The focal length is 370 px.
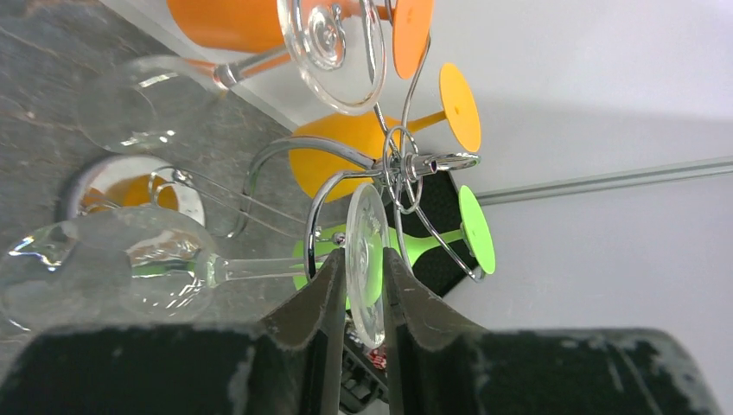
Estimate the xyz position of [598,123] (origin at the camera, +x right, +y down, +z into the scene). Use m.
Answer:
(0.391, -0.148, 0.640)

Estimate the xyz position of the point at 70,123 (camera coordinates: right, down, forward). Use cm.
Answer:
(-29.4, -8.3, 36.0)

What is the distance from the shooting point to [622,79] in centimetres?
53.8

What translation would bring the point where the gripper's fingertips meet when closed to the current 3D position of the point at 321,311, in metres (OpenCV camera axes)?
(-0.010, 0.005, -0.064)

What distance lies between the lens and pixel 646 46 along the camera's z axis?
1.570ft

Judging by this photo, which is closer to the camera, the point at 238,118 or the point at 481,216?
the point at 481,216

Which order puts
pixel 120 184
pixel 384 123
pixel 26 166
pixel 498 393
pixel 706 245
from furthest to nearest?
pixel 706 245 → pixel 120 184 → pixel 26 166 → pixel 384 123 → pixel 498 393

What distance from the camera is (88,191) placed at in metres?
0.35

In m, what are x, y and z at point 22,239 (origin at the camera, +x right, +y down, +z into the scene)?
(-0.299, 0.027, 0.316)

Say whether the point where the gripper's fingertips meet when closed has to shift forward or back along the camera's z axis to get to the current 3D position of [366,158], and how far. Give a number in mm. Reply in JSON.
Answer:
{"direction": "forward", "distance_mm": 97}

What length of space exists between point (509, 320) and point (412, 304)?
86.1 cm

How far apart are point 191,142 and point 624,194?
0.86 meters

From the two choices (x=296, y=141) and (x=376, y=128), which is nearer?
(x=296, y=141)

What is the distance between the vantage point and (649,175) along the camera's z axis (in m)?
0.79

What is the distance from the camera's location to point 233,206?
1.696 ft

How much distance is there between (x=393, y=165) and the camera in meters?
0.24

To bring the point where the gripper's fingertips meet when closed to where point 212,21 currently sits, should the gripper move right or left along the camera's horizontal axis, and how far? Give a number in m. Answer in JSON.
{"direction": "left", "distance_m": 0.109}

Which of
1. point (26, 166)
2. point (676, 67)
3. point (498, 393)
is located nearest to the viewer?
point (498, 393)

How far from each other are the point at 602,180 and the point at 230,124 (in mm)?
774

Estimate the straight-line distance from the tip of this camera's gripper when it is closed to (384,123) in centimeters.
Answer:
10.9

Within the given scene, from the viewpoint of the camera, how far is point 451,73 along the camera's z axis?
11.97 inches

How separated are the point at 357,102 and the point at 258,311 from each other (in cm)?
43.8

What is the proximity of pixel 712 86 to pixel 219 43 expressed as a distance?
2.199 feet

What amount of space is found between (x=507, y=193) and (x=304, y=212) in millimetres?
533

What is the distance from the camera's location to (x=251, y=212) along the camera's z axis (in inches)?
21.32

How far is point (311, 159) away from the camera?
0.36 meters

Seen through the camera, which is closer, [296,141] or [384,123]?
[384,123]
